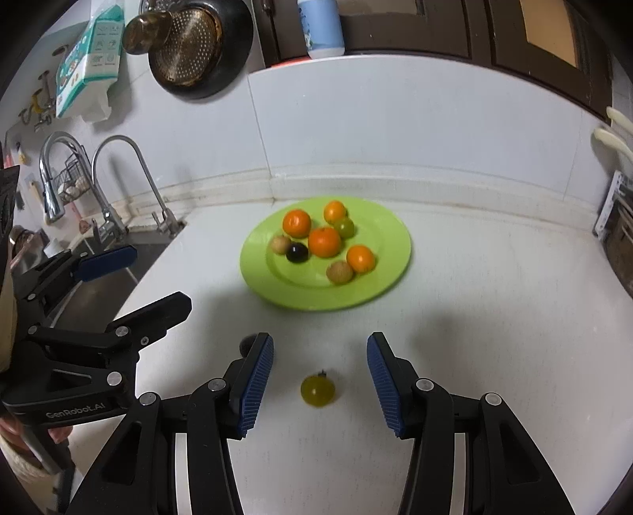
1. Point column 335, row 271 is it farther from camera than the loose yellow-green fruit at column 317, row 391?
yes
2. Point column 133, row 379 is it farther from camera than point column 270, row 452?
no
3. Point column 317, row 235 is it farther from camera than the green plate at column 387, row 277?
yes
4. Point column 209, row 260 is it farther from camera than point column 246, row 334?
yes
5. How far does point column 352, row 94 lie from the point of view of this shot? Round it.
29 cm
